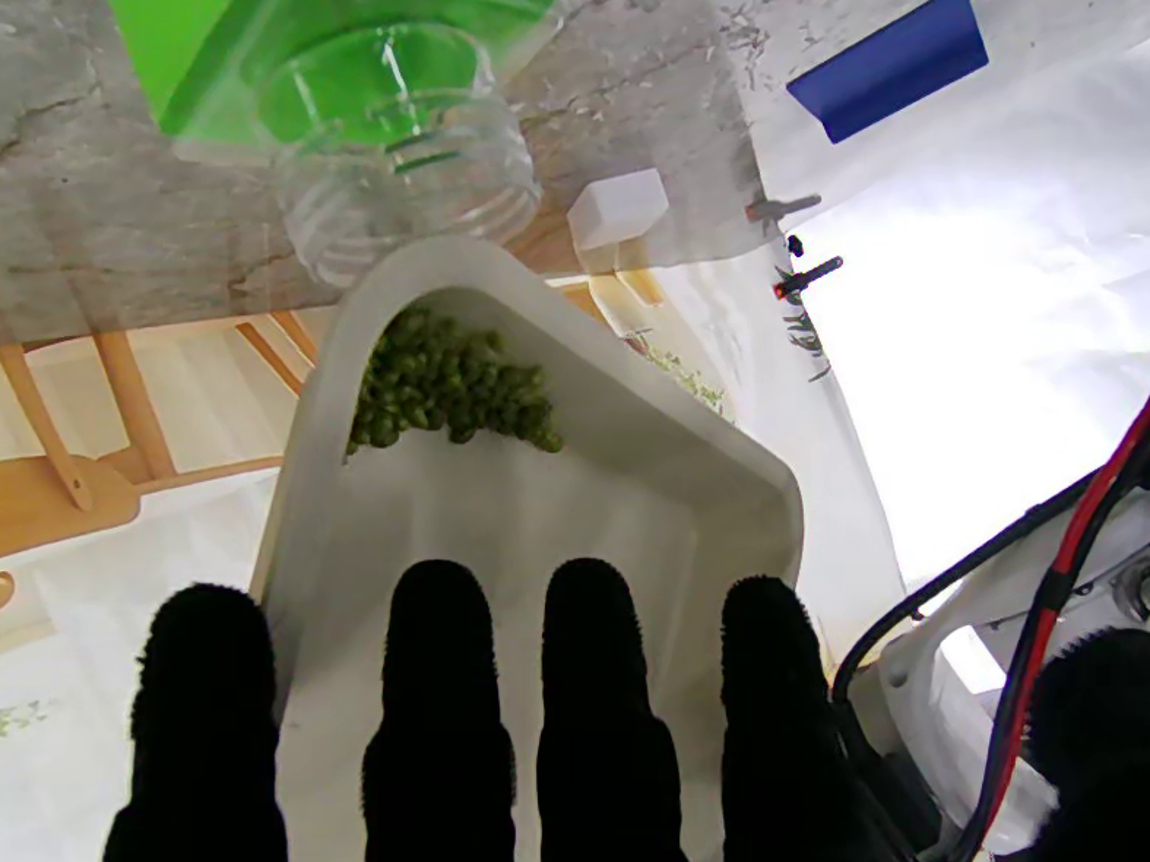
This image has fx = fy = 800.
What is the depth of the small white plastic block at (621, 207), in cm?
61.6
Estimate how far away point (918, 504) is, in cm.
175.3
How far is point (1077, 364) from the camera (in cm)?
159.8
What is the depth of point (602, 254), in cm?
79.5
